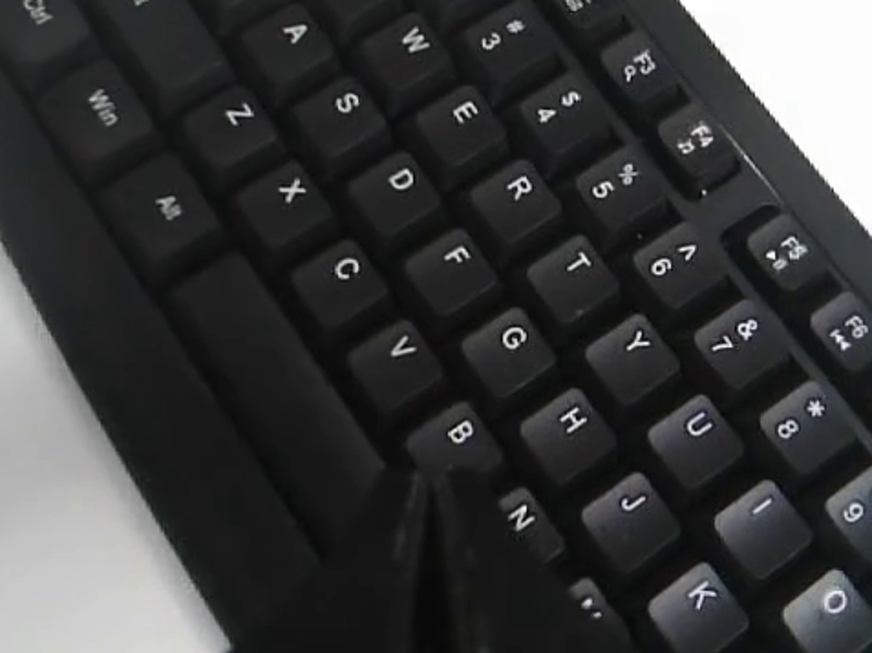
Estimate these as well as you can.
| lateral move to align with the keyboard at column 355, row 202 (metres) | 0.013 left |
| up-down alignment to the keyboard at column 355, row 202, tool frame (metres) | 0.036 up |
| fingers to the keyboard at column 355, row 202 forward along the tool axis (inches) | 2.7 |
